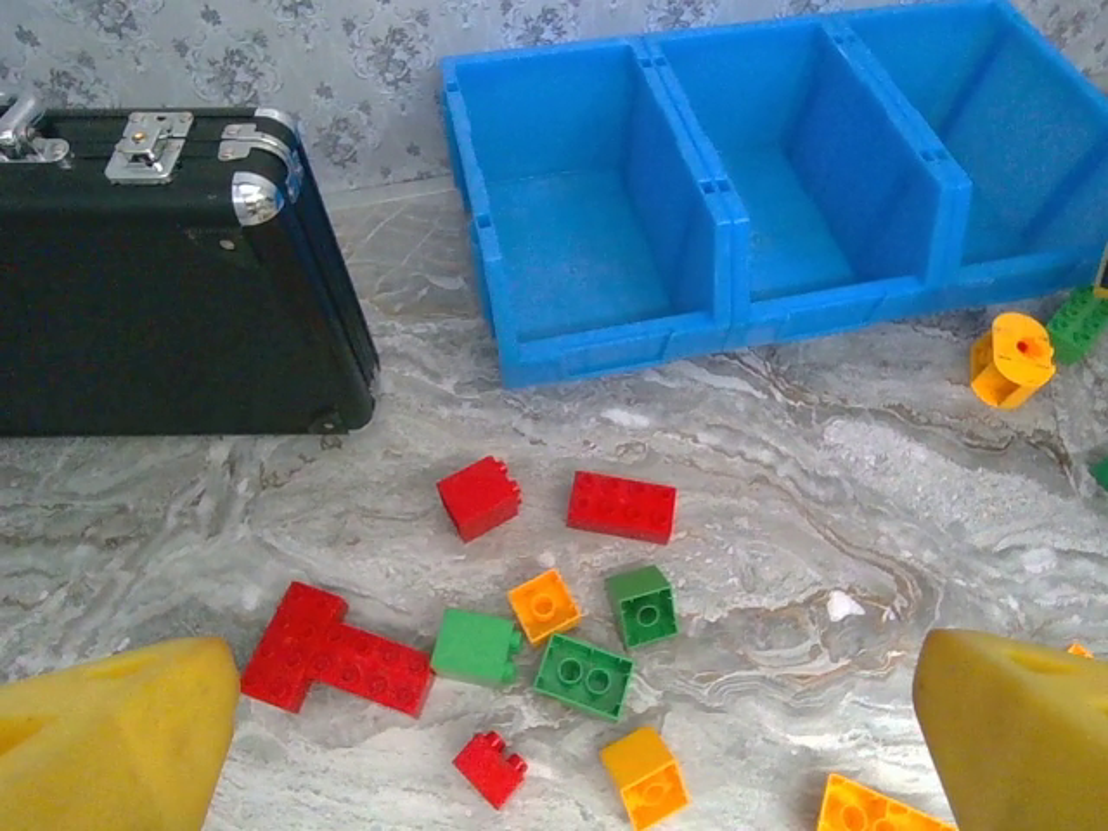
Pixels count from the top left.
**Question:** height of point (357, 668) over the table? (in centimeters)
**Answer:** Approx. 2.0 cm.

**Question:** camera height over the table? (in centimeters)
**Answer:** Approx. 40.5 cm.

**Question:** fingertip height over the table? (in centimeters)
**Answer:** Approx. 30.7 cm.

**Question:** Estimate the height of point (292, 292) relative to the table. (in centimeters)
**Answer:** Approx. 15.4 cm.

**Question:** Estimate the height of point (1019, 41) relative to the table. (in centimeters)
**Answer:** Approx. 10.6 cm.

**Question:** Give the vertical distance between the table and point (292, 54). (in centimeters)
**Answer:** Approx. 11.3 cm.

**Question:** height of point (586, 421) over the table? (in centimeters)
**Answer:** Approx. 0.0 cm.

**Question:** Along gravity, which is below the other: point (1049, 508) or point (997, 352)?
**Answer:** Point (1049, 508).

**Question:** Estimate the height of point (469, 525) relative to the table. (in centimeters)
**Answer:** Approx. 2.3 cm.

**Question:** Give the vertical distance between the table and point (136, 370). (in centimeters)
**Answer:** Approx. 9.2 cm.

